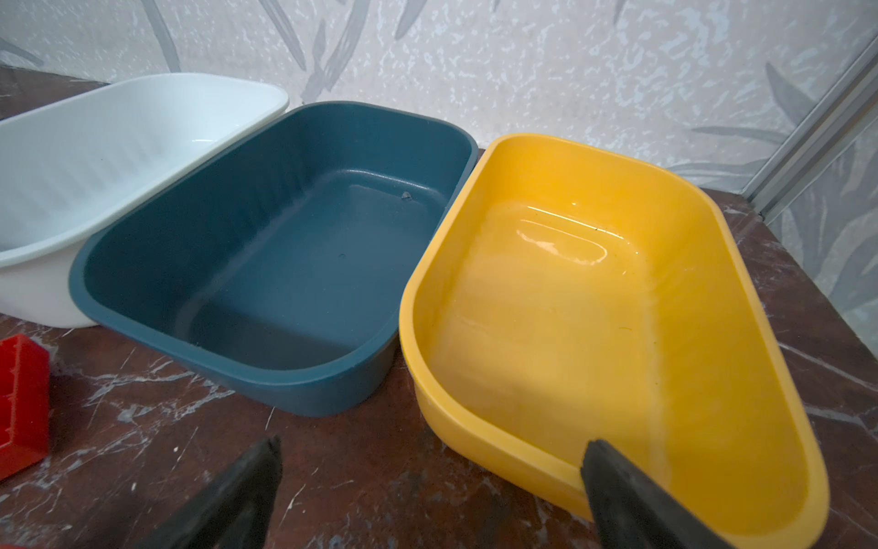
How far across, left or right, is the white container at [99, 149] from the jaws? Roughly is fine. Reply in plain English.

0.28m left, roughly.

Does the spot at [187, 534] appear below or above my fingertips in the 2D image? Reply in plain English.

The spot at [187, 534] appears below the fingertips in the 2D image.

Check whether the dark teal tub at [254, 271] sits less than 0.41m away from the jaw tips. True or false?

true

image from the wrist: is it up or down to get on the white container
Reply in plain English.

In the picture, up.

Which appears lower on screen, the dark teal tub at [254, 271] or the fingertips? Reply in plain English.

In the picture, the fingertips appear lower than the dark teal tub at [254, 271].

